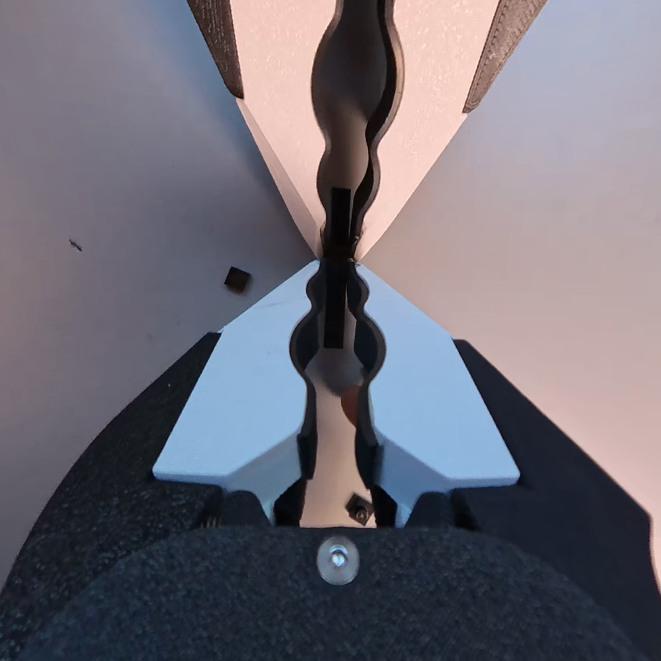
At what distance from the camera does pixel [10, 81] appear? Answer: 5.6 in, roughly.
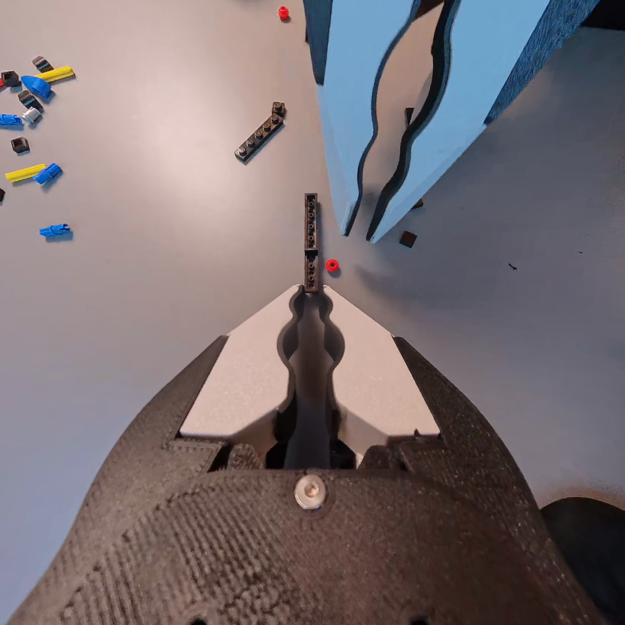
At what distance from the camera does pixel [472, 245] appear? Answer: 6.5 in, roughly.
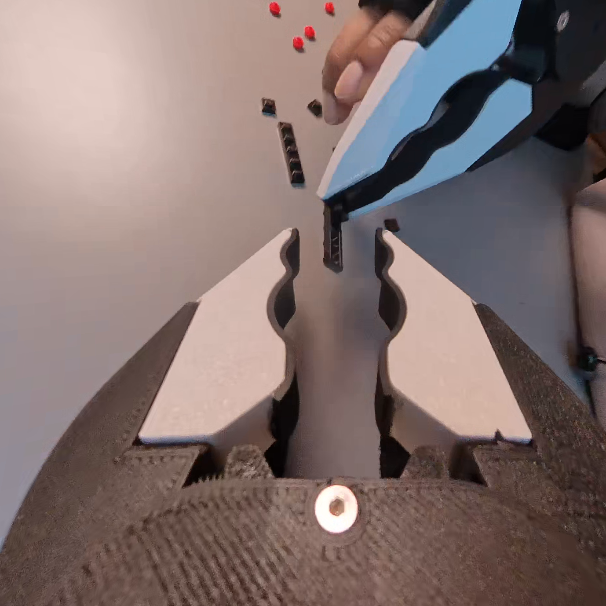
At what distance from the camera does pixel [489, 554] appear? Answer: 1.9 in, roughly.
